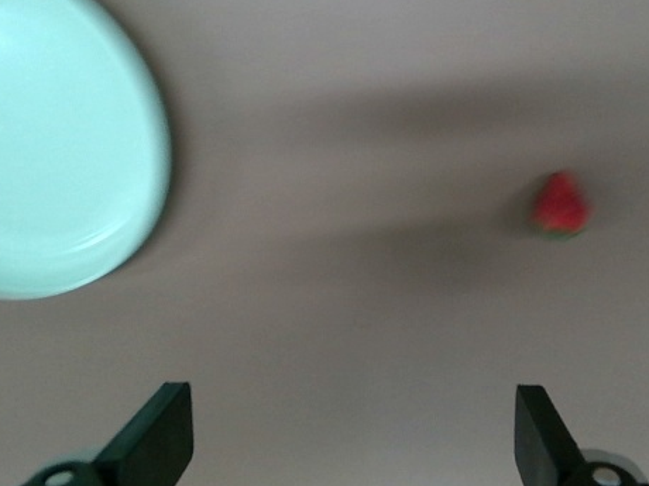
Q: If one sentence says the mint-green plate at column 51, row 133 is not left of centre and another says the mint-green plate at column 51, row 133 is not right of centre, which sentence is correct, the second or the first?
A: The second
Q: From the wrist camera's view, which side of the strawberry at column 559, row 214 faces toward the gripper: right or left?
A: Left
